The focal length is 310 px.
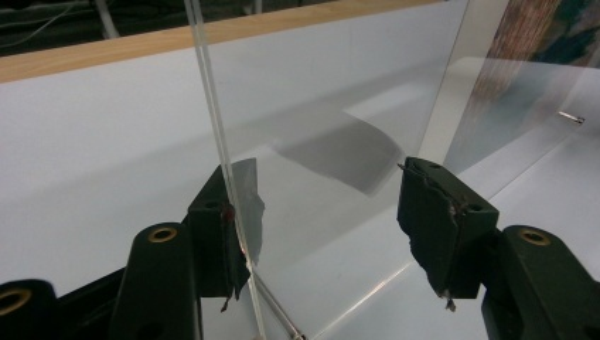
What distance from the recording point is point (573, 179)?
9.72 inches

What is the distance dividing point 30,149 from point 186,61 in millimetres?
150

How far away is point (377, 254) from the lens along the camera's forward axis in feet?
0.61

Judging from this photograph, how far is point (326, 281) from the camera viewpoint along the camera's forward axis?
0.17m

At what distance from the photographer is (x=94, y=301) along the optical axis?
0.06 m

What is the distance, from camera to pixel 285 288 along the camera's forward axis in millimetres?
168

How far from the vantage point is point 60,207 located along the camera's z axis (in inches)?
7.26

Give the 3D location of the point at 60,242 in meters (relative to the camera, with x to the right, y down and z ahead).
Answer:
(-0.134, 0.040, 0.170)

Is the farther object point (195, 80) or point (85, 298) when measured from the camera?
point (195, 80)

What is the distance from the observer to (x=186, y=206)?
19.4cm

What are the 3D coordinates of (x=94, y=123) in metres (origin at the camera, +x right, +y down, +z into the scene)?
(-0.158, -0.036, 0.234)

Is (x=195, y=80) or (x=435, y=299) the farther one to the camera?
(x=195, y=80)

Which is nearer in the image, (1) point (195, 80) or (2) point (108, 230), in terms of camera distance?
(2) point (108, 230)

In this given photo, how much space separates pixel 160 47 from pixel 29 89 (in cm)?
14.0

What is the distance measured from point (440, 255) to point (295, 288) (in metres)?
0.10

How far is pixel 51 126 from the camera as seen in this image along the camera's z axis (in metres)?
0.23

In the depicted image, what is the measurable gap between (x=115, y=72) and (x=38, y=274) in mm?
191
